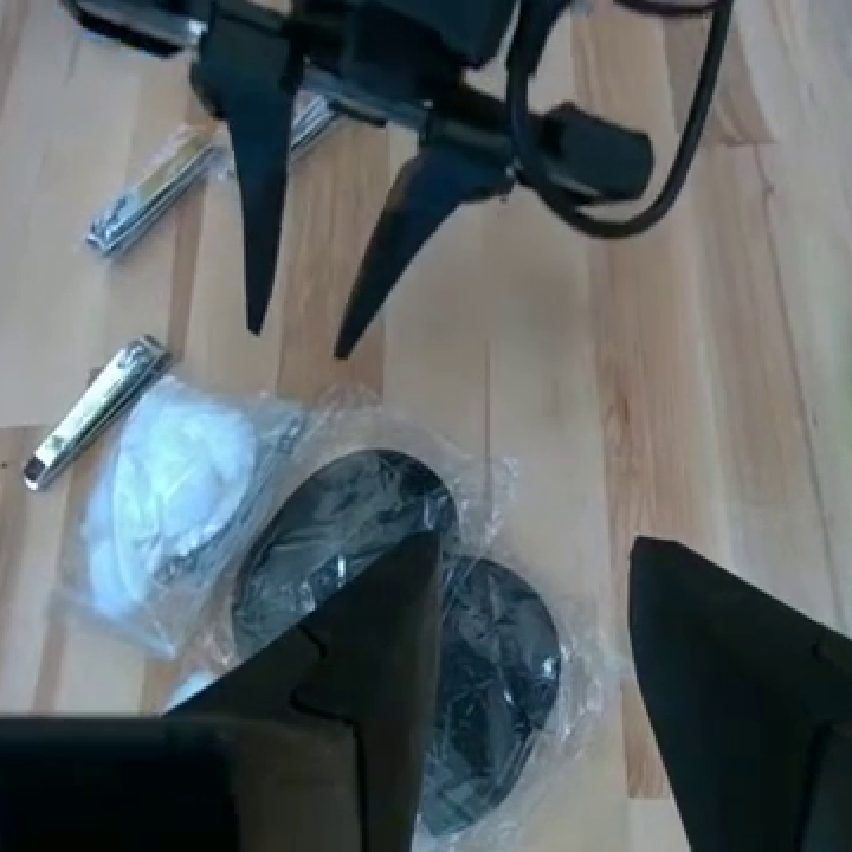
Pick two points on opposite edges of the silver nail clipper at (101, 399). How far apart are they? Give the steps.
Physical span ≈ 7.8 cm
Edge pixels: (24, 477), (158, 343)
Span in the image = √((158 - 24)² + (477 - 343)²) = 190 px
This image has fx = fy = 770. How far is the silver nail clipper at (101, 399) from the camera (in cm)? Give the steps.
Depth = focal length · physical span / span in the image = 770 · 7.8 / 190 = 31.6 cm
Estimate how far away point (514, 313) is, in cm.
32.5
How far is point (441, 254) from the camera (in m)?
0.34
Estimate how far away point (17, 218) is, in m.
0.38
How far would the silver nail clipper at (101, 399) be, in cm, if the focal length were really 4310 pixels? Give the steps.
Depth = focal length · physical span / span in the image = 4310 · 7.8 / 190 = 176.9 cm
